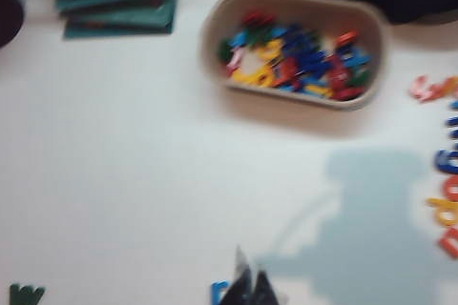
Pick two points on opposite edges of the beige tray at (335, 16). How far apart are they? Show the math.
Real span ≈ 18.8 cm
Edges: (202, 31), (384, 61)
Span in the image = √((384 - 202)² + (61 - 31)²) = 184 px
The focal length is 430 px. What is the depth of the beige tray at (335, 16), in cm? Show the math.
Distance = focal length × real span / span in the image = 430 × 18.8 / 184 = 43.9 cm
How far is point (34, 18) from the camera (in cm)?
52.4
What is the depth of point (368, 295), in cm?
40.3
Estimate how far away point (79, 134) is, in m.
0.471
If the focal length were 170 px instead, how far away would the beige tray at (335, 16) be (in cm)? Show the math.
Distance = focal length × real span / span in the image = 170 × 18.8 / 184 = 17.4 cm
